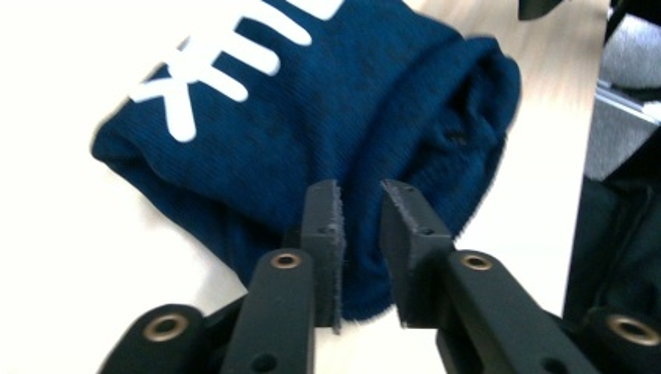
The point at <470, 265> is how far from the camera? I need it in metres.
Roughly 0.069 metres
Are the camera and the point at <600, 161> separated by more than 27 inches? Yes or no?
Yes
